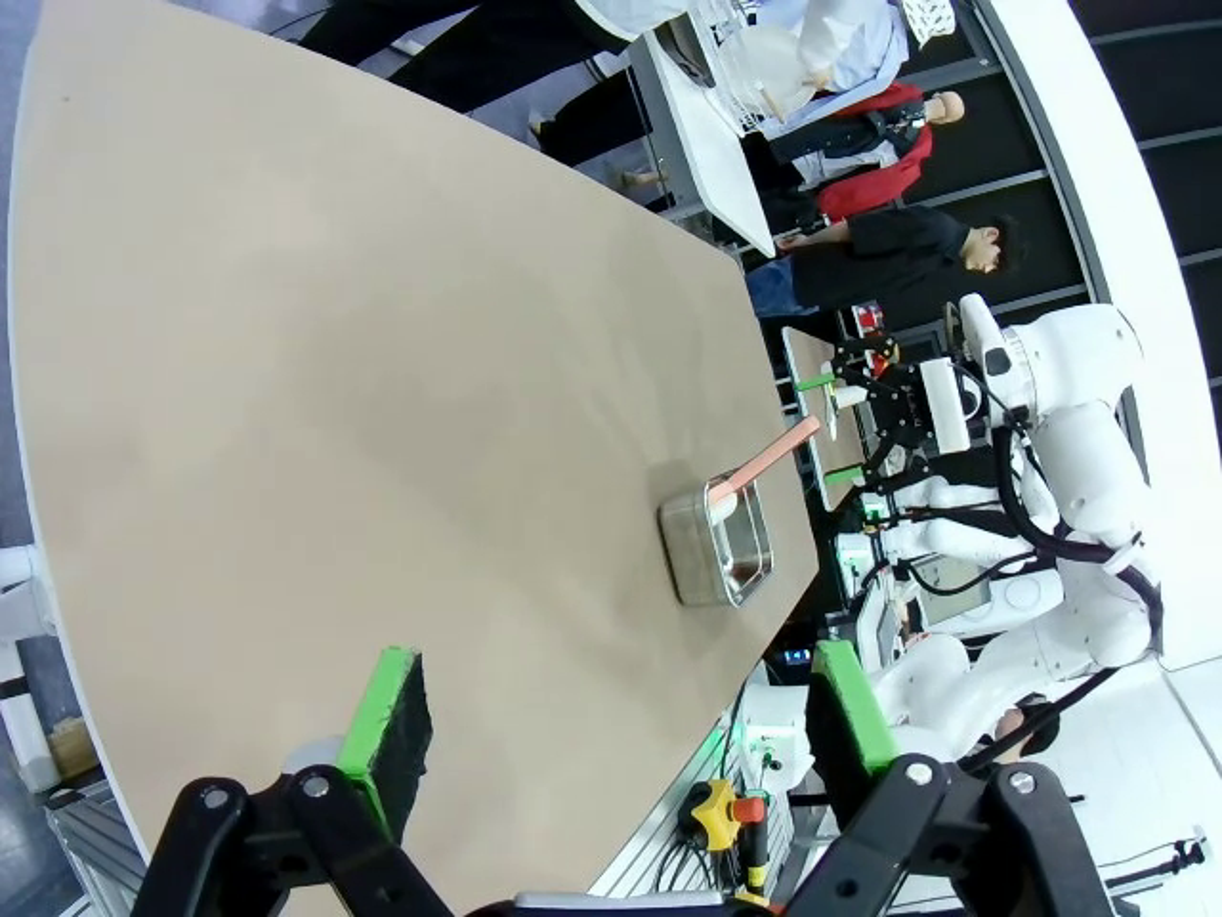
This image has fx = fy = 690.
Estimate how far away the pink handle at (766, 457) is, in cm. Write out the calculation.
Real span ≈ 13.5 cm
Opposite edges: (708, 502), (816, 420)
Apparent span = √((816 - 708)² + (502 - 420)²) = 136 px
Depth = focal length × real span / apparent span = 690 × 13.5 / 136 = 68.5 cm
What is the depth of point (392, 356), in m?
0.393
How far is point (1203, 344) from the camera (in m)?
3.274
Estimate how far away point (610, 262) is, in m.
0.708
